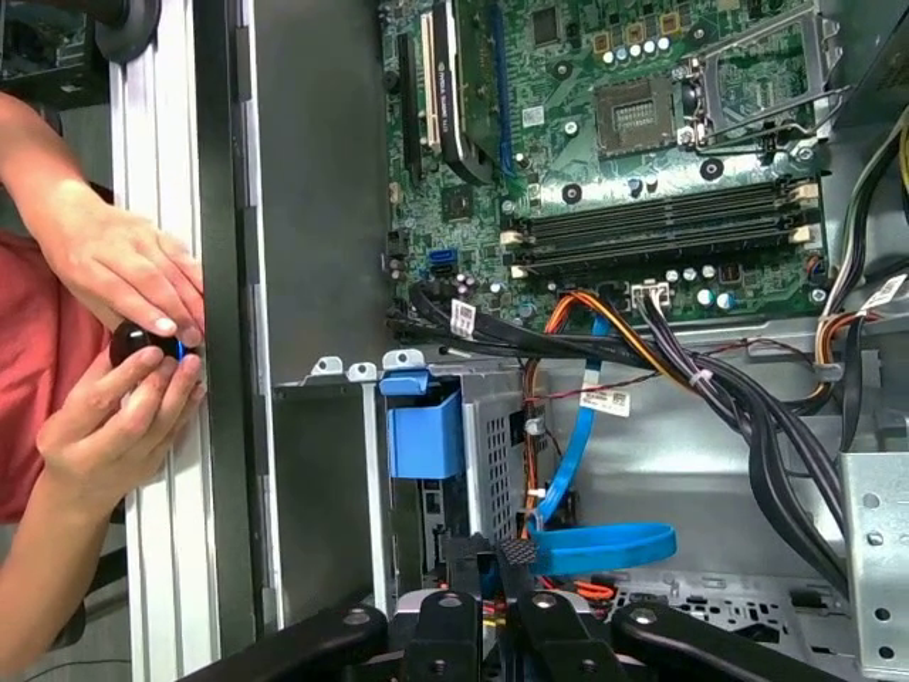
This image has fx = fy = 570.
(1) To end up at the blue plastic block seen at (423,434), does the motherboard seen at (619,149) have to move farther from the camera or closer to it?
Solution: closer
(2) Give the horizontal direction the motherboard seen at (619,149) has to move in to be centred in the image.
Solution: left
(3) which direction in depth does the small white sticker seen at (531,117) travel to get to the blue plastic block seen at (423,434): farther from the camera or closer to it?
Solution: closer
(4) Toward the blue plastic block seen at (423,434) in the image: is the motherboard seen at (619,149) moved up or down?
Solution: down
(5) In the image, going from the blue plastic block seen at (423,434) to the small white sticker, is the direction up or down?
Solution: up
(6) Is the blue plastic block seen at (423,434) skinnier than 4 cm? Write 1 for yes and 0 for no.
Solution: 1
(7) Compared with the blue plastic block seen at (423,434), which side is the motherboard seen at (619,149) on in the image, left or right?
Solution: right
